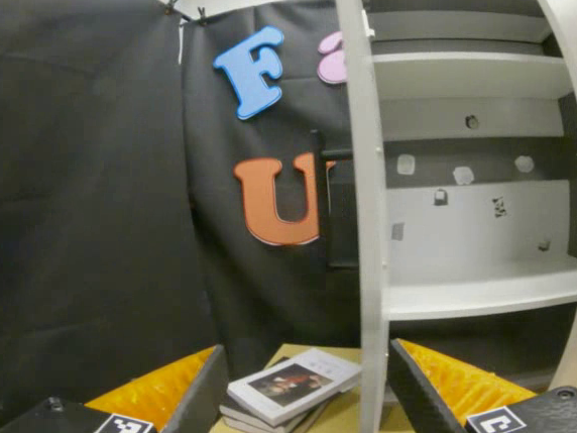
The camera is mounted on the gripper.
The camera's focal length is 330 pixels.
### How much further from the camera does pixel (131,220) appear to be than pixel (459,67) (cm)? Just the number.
37.9

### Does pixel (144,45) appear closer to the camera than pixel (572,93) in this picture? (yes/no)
no

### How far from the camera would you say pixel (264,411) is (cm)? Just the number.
52.2

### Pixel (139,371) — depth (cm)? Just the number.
78.4

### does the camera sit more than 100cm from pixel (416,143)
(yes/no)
no

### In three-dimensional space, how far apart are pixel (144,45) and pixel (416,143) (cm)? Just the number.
83.8

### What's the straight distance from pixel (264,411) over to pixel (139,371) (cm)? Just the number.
48.4

